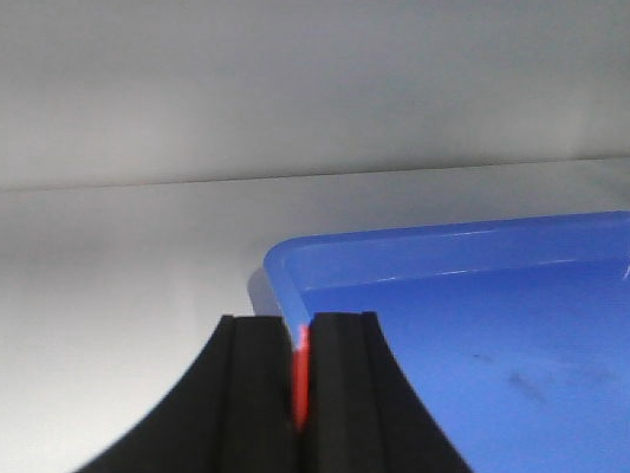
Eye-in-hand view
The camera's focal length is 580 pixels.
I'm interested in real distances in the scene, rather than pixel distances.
distance the point at [274, 423] and the point at [17, 460]
Tell me briefly. Answer: roughly 23.0 centimeters
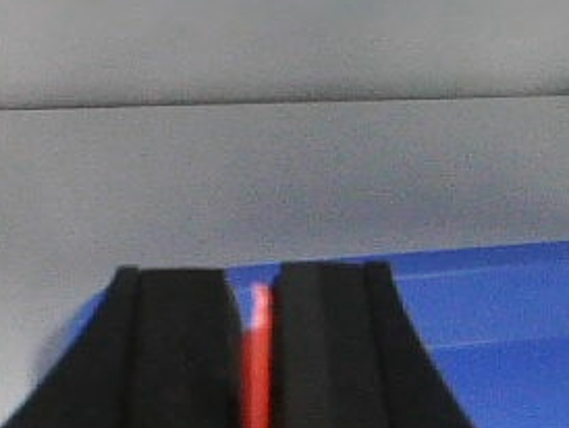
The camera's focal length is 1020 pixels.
distance the point at [526, 329] and the point at [341, 183]
Tell me briefly. Answer: roughly 12.2 centimeters
